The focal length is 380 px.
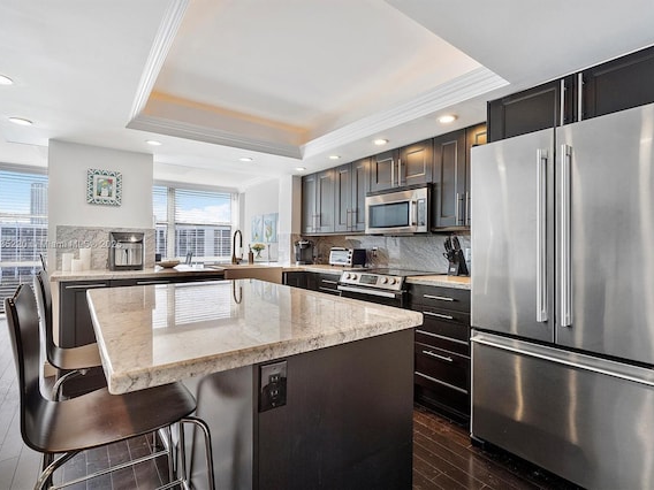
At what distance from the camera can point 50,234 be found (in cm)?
384

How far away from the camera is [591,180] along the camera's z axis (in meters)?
1.76

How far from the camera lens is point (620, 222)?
1.66 metres

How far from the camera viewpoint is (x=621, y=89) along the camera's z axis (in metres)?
1.87

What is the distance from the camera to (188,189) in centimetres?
723

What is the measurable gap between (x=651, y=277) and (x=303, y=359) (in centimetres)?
153

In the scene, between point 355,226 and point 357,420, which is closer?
point 357,420

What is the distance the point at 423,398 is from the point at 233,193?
5883mm

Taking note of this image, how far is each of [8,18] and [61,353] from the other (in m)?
1.58

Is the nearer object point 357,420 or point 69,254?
point 357,420

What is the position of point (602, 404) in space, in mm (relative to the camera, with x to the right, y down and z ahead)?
(1283, 742, 1713)

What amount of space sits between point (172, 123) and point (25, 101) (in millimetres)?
974

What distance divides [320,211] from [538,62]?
3111mm

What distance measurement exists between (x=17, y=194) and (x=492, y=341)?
686 centimetres

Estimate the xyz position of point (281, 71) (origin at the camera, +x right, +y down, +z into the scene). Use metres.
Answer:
(-0.33, -1.28, 2.83)

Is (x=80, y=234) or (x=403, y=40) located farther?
(x=80, y=234)

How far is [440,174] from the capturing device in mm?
3217

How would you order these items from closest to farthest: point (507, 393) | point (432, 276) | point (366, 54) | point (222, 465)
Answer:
1. point (222, 465)
2. point (507, 393)
3. point (366, 54)
4. point (432, 276)

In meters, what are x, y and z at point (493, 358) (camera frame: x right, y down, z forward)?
(0.97, 0.66, 2.16)

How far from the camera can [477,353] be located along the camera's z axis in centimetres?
225

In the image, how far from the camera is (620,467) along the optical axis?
1656 millimetres

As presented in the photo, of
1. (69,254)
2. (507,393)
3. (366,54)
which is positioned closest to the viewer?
(507,393)

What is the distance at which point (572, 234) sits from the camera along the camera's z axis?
182cm
